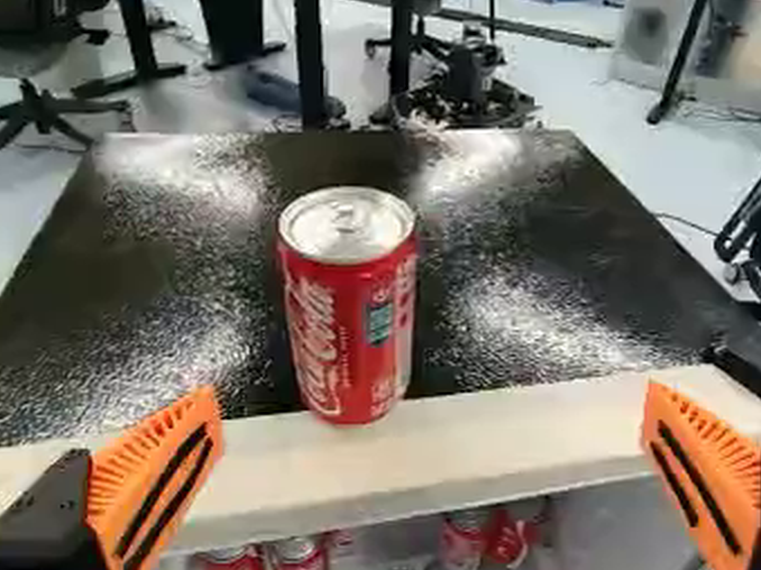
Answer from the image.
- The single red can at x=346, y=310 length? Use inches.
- 4.4 inches
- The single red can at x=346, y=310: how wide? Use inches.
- 2.2 inches
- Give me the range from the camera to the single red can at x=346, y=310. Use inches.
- 8.5 inches
